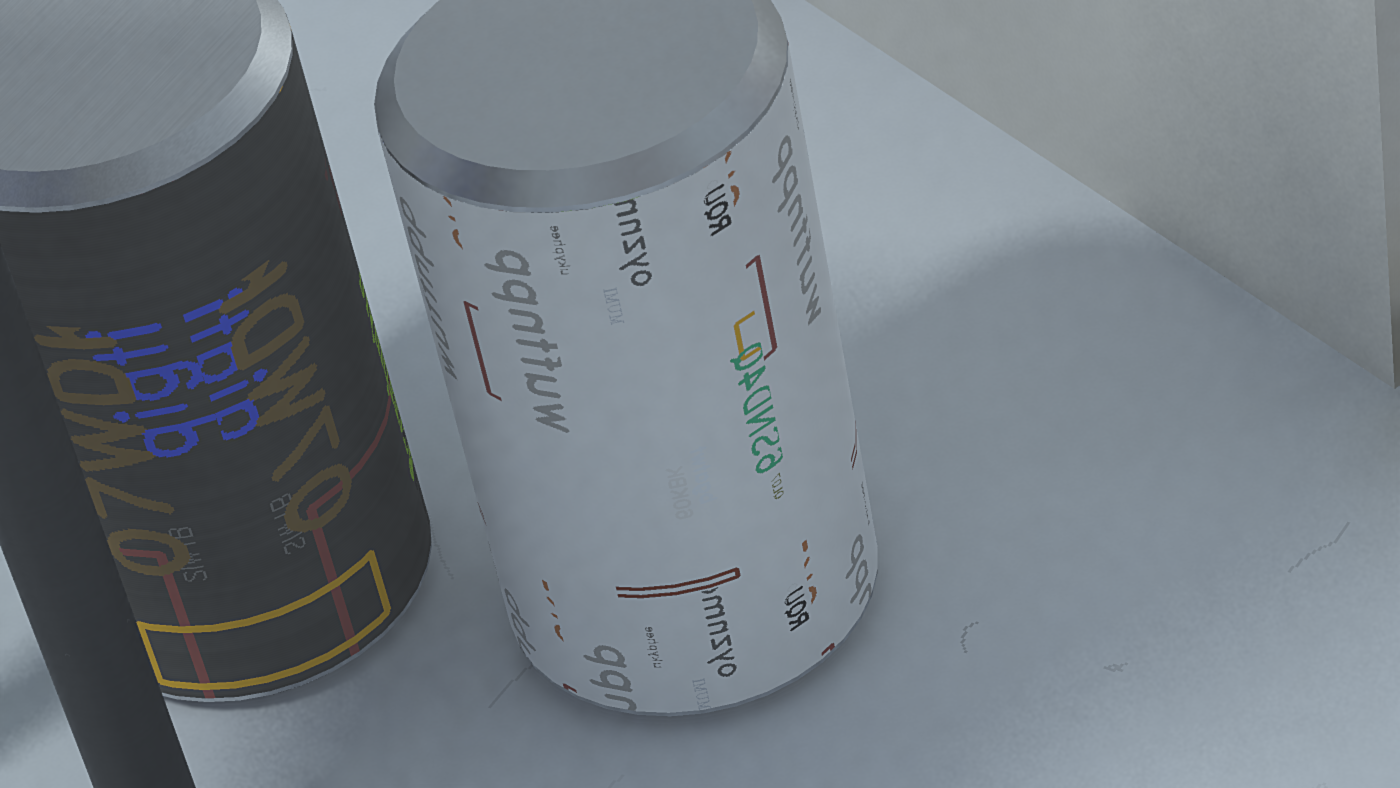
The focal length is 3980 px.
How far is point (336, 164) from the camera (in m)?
0.812
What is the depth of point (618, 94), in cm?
61.4
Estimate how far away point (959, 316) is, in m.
0.748
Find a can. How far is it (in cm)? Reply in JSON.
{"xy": [636, 338], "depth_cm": 62.0}
